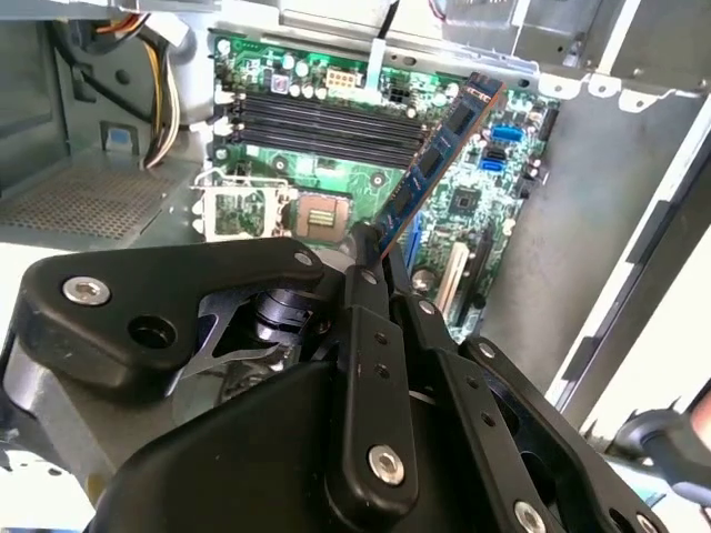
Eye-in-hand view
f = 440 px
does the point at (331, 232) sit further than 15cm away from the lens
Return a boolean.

true

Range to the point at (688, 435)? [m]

0.49m

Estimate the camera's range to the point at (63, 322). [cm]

6cm

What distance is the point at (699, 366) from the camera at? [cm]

47cm

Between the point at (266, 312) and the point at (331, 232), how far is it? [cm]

25cm

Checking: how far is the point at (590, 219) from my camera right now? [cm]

27cm

